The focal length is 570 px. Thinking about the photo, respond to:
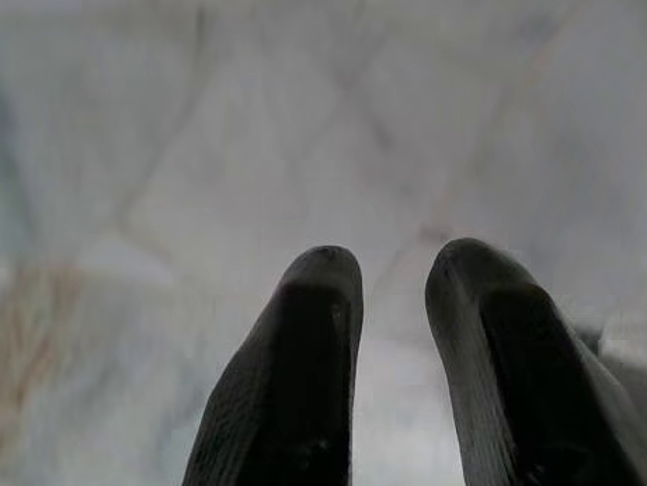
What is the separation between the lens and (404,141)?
656mm

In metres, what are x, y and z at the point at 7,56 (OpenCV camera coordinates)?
(-0.464, -0.274, 0.849)

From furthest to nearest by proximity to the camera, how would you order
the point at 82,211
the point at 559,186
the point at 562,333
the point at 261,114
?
the point at 82,211
the point at 261,114
the point at 559,186
the point at 562,333

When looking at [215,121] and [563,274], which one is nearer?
[563,274]

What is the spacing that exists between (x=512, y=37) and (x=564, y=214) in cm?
20.9

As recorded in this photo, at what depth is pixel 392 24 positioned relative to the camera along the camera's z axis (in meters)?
0.657

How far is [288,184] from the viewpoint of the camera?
688mm

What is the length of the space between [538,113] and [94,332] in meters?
0.612

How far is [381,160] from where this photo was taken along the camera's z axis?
66.2 centimetres

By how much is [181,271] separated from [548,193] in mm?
452

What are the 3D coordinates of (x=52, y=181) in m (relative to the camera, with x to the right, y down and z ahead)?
(-0.382, -0.087, 0.819)

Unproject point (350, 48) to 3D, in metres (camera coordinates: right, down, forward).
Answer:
(0.032, -0.232, 0.670)

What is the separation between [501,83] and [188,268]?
1.437ft

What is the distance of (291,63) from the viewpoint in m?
0.696

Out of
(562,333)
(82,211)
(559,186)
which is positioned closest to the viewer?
(562,333)

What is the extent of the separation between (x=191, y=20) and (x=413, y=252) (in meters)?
0.442

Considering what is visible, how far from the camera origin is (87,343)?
757 mm

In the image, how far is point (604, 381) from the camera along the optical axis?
0.064m

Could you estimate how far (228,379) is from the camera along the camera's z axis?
0.072 meters

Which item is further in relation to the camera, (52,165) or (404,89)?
(52,165)

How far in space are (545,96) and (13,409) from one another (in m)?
0.792

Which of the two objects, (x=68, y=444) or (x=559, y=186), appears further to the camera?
(x=68, y=444)

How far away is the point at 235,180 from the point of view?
2.338 feet
